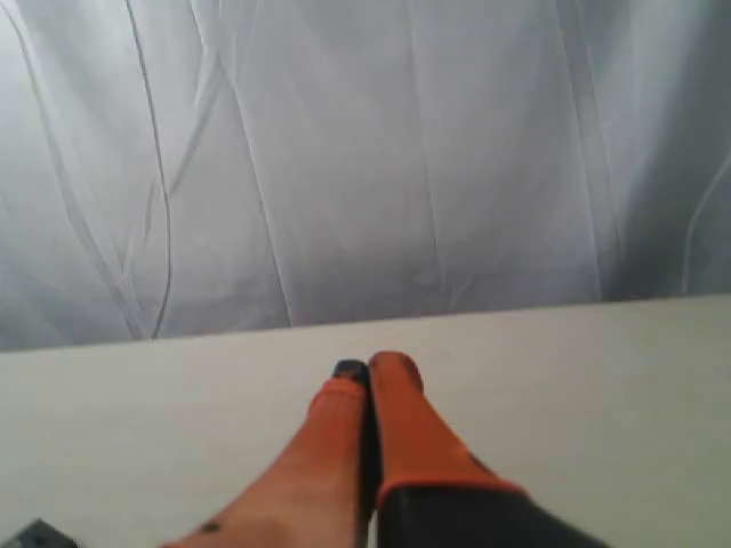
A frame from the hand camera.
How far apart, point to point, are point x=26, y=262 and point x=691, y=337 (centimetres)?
95.3 centimetres
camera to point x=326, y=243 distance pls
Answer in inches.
33.0 inches
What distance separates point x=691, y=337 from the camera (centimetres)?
61.1 centimetres
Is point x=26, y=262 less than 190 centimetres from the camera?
Yes
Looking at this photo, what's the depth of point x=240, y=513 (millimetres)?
65 millimetres
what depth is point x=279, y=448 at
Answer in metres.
0.536 metres
